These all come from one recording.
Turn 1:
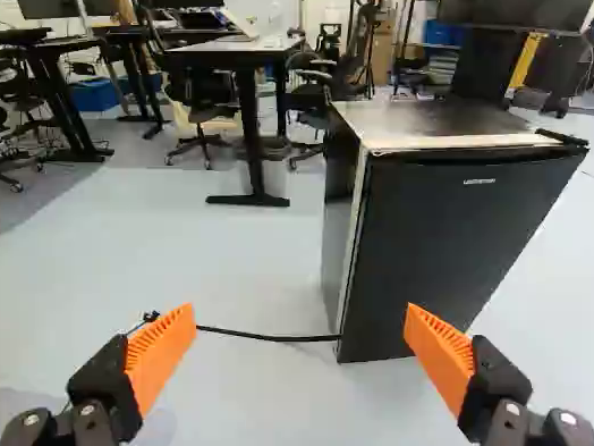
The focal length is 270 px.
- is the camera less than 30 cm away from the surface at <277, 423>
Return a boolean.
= False
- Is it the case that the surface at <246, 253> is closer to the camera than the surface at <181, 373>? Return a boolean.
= False
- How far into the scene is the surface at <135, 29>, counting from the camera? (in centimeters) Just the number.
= 213
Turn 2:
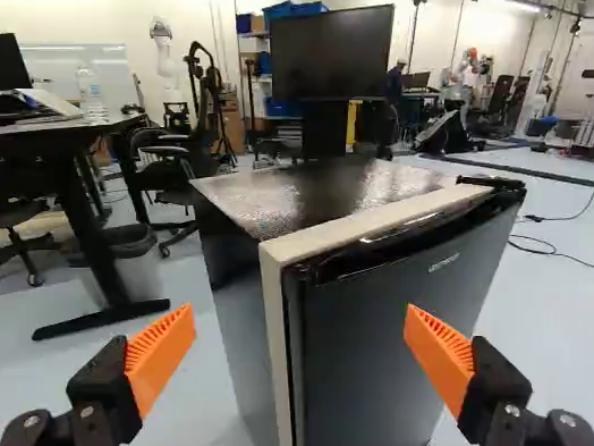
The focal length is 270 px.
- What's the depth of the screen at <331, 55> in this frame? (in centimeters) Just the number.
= 352
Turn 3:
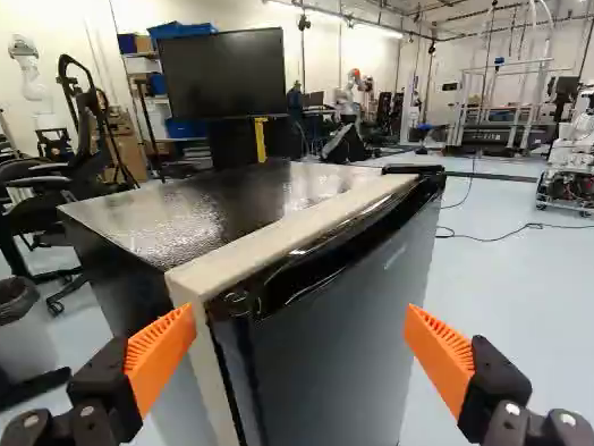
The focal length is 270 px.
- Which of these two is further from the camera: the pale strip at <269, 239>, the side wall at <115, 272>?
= side wall
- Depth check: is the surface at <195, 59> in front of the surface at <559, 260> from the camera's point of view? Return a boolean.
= False
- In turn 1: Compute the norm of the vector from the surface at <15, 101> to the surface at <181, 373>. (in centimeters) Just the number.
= 322
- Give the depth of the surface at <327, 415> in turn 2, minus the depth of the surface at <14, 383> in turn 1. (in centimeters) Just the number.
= -55
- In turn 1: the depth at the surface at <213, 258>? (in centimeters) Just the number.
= 140
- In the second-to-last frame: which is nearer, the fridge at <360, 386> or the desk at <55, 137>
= fridge
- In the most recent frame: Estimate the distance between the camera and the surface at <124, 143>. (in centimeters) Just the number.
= 441
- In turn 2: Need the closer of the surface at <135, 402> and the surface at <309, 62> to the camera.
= surface at <135, 402>
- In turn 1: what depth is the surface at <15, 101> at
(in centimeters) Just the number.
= 258
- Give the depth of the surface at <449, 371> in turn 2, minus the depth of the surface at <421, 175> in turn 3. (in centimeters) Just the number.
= -34
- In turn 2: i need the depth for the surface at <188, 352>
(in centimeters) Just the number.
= 106
